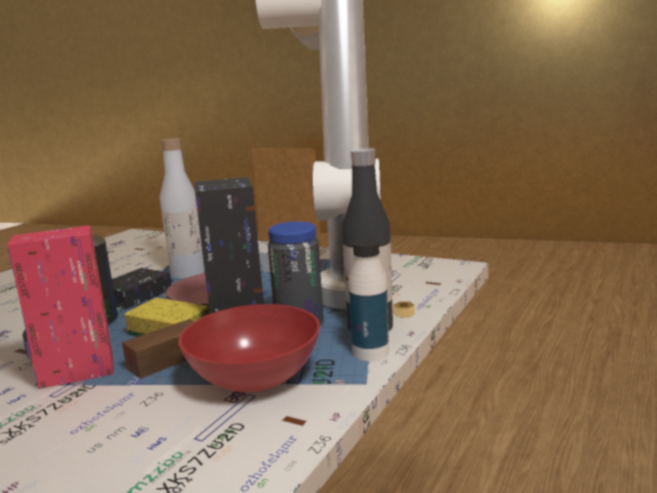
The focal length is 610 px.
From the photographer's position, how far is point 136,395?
66.2 cm

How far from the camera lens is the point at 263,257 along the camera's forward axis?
40.71 inches

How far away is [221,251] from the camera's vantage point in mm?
753

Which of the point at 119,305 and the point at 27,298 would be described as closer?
the point at 27,298

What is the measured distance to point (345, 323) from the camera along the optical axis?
81.6 centimetres

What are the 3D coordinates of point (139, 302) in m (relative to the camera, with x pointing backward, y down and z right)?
(-0.930, 0.085, -0.289)

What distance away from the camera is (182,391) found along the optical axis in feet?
2.181

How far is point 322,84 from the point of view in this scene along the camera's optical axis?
839 millimetres

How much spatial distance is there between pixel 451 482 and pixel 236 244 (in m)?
1.321

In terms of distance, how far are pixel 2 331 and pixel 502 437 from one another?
1593 mm

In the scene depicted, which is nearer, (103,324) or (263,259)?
(103,324)

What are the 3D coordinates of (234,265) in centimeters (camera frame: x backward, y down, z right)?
(-76.1, 2.4, -11.7)

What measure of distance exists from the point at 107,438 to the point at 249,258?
0.270 m

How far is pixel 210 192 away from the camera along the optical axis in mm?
731

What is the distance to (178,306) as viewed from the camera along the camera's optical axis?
0.822 metres

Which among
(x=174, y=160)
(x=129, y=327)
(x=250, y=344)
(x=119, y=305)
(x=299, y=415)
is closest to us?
(x=299, y=415)

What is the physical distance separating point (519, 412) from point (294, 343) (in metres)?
1.623
